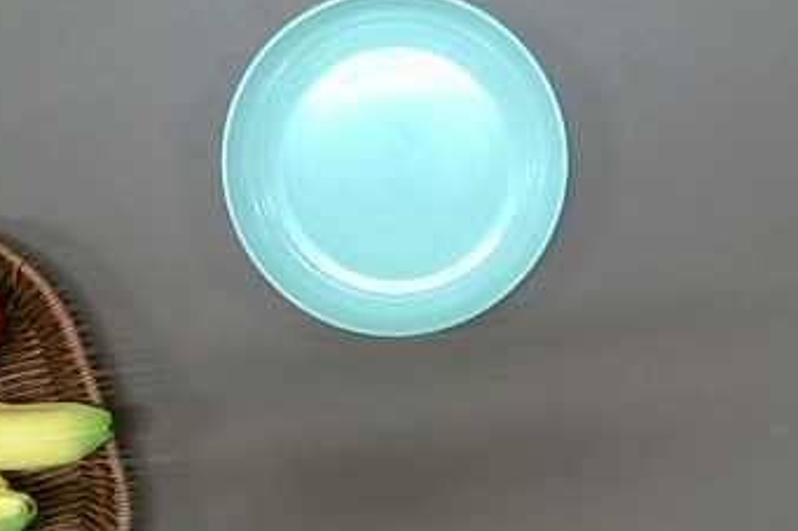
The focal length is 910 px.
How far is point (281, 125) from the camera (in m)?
0.529
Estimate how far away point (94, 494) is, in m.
0.569
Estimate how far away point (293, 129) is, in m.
0.533
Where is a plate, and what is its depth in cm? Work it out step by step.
Pixel: (391, 132)
Opposite edges: (223, 162), (567, 162)
Span in pixels = 567 - 223 = 344 px
True span ≈ 19.6 cm
Distance = focal length × true span / span in pixels = 910 × 19.6 / 344 = 51.8 cm
